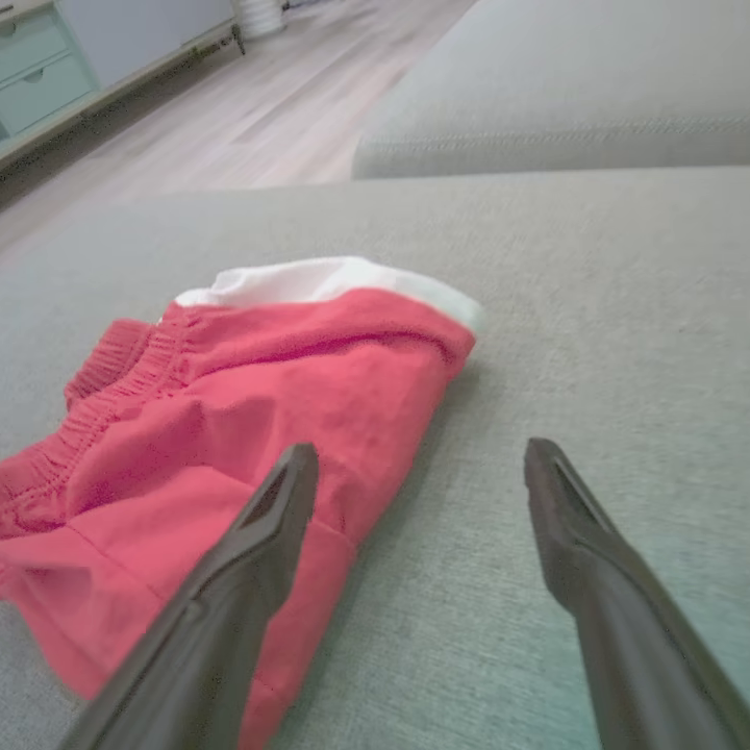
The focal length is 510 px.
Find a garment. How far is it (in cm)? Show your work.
Position in the image: (322, 366)
Edge pixels: (75, 689), (290, 263)
Size in the image = √((290 - 75)² + (689 - 263)²) = 477 px
True size ≈ 15.9 cm
Distance = focal length × true size / size in the image = 510 × 15.9 / 477 = 17.0 cm
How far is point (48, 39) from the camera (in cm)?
180.7
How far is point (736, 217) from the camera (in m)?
0.249
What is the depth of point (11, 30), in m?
1.694
